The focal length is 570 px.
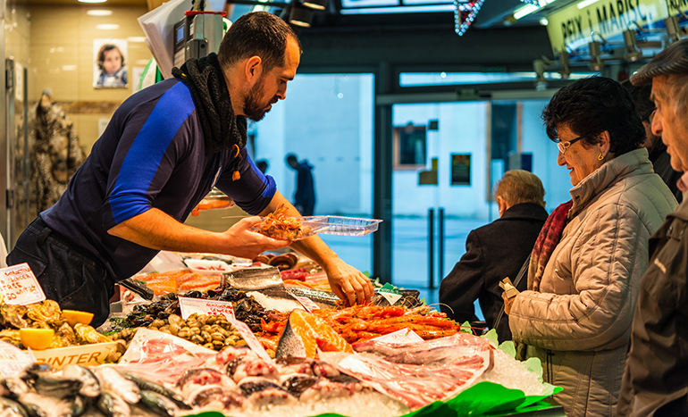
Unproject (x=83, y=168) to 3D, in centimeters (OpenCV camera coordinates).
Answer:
(-90, -14, 198)

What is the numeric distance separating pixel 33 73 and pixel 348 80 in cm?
672

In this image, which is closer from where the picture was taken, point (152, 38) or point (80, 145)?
point (152, 38)

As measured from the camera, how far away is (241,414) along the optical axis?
1147mm

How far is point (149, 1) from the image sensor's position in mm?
4109

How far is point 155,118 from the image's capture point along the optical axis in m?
1.82

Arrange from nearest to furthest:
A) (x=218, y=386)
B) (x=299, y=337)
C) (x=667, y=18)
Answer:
1. (x=218, y=386)
2. (x=299, y=337)
3. (x=667, y=18)

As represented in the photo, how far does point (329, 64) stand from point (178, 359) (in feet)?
25.2

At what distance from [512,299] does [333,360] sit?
1.16m

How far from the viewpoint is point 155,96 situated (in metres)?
1.88

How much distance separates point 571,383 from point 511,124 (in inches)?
227

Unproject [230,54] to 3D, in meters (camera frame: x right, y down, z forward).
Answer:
(-0.41, -0.56, 2.06)

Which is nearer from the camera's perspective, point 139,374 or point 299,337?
point 139,374

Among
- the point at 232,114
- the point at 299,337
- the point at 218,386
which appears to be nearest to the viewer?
the point at 218,386

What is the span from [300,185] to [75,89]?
4123 millimetres

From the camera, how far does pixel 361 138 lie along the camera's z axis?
1019 cm

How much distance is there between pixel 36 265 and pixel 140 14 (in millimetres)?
4329

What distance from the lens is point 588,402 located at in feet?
6.93

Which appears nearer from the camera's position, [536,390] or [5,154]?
[536,390]

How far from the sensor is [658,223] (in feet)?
6.77

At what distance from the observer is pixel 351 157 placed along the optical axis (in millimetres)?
10891

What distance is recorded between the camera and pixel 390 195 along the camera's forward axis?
8484 millimetres

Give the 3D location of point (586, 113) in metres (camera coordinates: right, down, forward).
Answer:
(0.93, -0.36, 2.19)
